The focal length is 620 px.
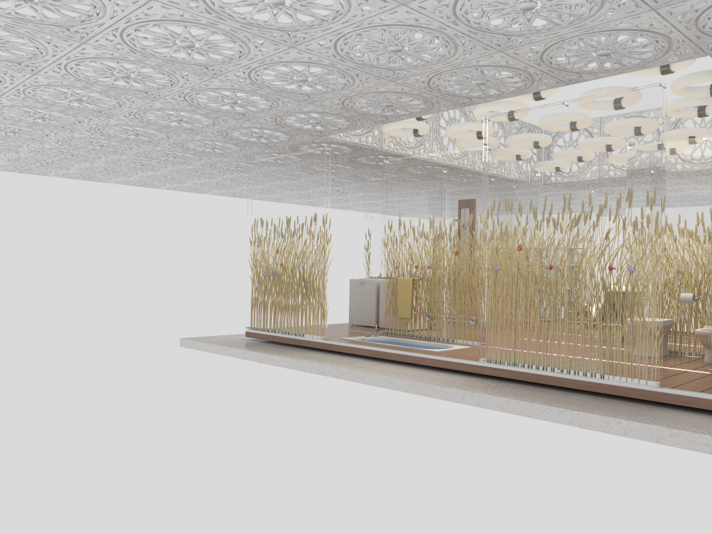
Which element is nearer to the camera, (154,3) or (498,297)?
(154,3)

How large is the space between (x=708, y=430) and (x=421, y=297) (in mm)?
4576

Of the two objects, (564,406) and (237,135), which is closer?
(564,406)

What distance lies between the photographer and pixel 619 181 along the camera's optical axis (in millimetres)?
5500

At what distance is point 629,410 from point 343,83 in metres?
3.96

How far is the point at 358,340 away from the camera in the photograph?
8316mm

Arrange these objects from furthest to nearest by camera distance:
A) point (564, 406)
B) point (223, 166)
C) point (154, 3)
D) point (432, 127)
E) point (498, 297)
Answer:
point (223, 166) > point (432, 127) > point (498, 297) > point (564, 406) > point (154, 3)

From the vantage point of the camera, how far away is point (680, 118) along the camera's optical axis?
11043 millimetres

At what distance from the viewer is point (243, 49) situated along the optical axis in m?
5.19

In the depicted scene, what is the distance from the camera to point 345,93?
21.1 ft

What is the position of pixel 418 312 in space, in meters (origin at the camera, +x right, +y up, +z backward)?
(0.86, -0.62, -8.43)

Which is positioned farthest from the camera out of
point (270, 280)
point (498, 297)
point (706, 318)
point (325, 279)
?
point (270, 280)

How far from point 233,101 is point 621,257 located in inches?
170

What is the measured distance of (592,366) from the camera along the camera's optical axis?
5647 mm

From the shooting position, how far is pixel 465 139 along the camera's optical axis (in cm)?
949

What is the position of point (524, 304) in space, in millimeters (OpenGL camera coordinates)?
(1683, -378, -6154)

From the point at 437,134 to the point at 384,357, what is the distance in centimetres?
453

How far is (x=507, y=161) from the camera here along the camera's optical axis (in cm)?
632

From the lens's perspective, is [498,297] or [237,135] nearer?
[498,297]

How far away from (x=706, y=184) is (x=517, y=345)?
3243mm

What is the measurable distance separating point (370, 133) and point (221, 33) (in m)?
4.62

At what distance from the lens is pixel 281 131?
8276 millimetres

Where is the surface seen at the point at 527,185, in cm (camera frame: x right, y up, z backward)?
(171, 82, -615)
